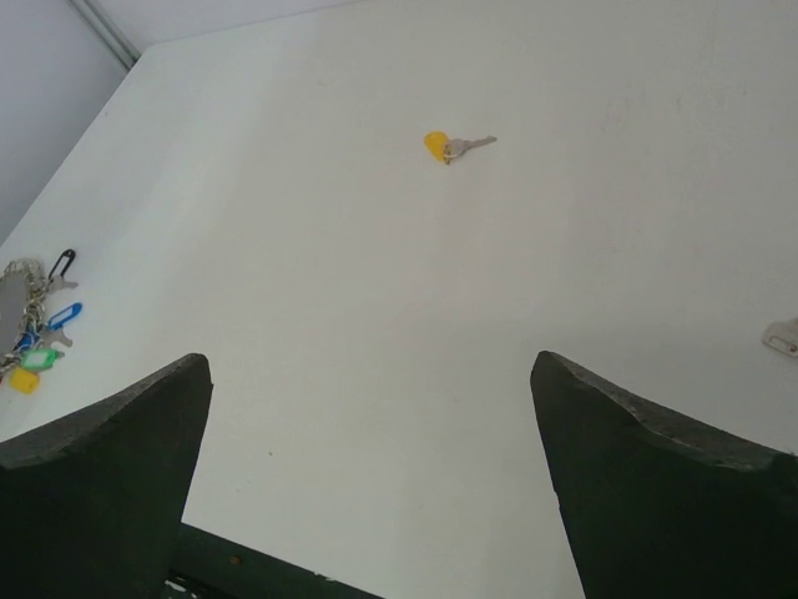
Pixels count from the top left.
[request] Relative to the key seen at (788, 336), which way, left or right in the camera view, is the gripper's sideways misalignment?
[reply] left
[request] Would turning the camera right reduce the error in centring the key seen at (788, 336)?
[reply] yes
